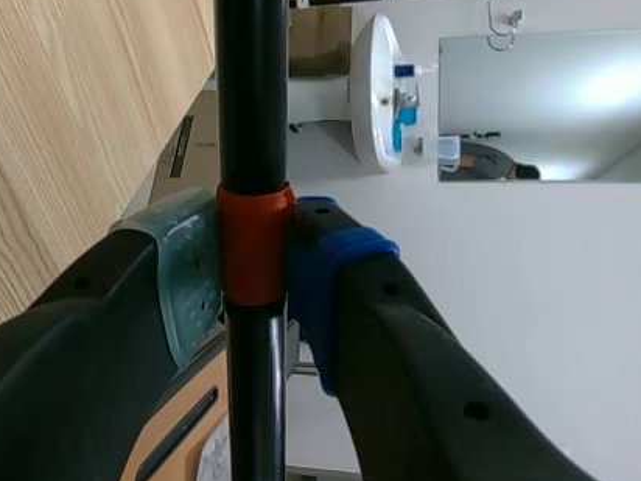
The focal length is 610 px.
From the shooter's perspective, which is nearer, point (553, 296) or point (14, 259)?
point (14, 259)

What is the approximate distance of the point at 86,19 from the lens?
16.22 inches

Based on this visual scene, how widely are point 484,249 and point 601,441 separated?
829 millimetres

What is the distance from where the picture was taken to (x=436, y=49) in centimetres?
254.9

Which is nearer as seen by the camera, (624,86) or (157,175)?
(157,175)

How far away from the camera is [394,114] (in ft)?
8.192

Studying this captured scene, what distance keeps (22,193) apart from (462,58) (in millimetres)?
2411

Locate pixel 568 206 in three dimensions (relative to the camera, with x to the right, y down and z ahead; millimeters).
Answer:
(976, -136, 2402)

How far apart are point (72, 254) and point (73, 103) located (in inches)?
4.06

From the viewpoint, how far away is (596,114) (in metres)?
2.379

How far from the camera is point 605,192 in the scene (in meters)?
2.367

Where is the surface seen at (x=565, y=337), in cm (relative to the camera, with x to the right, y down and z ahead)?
(94.6, 37.1, 238.8)

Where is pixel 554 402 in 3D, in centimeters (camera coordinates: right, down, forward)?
(89.7, 62.0, 238.4)

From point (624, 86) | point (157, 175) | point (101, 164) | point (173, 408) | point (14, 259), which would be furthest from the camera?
point (624, 86)

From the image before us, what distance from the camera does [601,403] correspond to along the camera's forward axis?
7.695 feet

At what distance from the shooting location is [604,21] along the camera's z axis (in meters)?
2.367

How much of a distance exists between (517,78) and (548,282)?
83.2cm

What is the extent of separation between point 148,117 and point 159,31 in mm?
79

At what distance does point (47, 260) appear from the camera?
1.273 feet

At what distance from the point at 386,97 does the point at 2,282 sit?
7.049 feet

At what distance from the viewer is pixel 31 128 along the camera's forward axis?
36.6 centimetres

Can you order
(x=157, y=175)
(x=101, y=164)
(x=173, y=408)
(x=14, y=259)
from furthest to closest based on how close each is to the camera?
(x=157, y=175) > (x=173, y=408) > (x=101, y=164) > (x=14, y=259)

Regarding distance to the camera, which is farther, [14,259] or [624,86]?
[624,86]
